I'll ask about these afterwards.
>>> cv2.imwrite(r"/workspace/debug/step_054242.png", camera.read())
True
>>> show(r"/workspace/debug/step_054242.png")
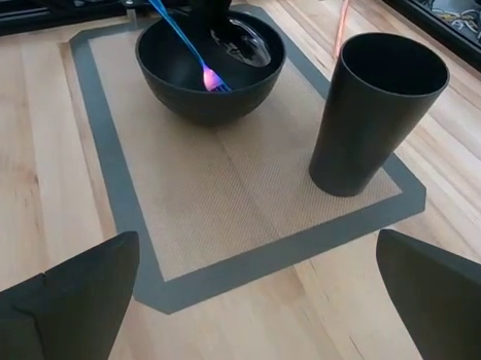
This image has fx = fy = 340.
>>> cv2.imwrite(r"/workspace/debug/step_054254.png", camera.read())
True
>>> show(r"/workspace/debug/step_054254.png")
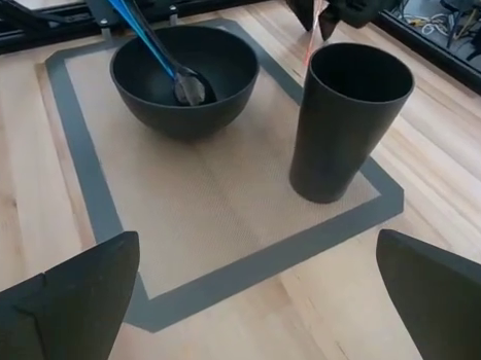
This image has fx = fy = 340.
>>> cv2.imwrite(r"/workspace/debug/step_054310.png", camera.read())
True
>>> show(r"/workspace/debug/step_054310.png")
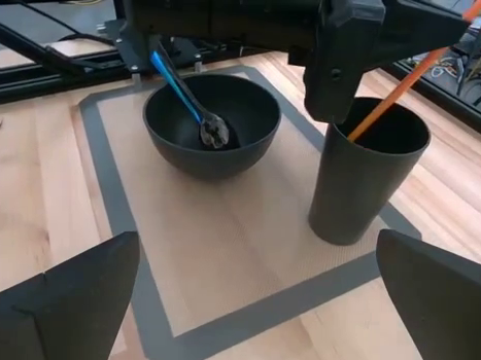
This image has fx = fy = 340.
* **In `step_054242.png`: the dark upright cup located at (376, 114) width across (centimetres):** 7.0
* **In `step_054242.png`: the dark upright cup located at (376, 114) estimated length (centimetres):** 14.0
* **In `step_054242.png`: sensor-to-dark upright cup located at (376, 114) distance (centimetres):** 23.3
